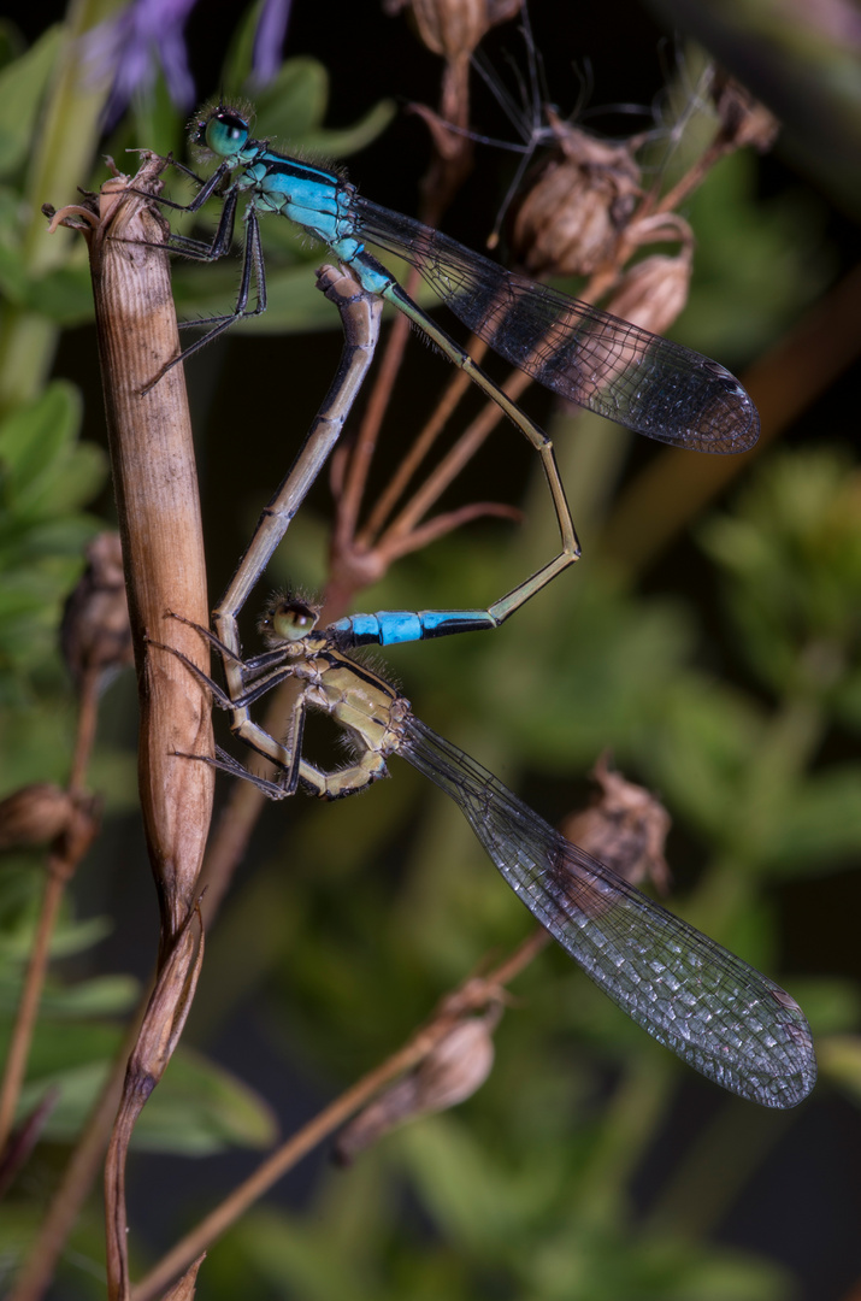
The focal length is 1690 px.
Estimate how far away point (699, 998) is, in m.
0.067
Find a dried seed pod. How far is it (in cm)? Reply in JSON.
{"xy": [426, 1085], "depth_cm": 6.3}
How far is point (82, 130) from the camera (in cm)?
6.6
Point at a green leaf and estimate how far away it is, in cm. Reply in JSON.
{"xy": [166, 1114], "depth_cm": 6.5}
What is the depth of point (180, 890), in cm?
4.6
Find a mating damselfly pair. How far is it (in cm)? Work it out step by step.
Position in the image: (372, 714)
Edge pixels: (224, 106), (747, 1096)
Span in the image = √((747 − 224)² + (1096 − 106)²) = 1120 px
Real span ≈ 4.4 cm
Distance = focal length × real span ÷ span in the image = 1690 × 4.4 ÷ 1120 = 6.6 cm
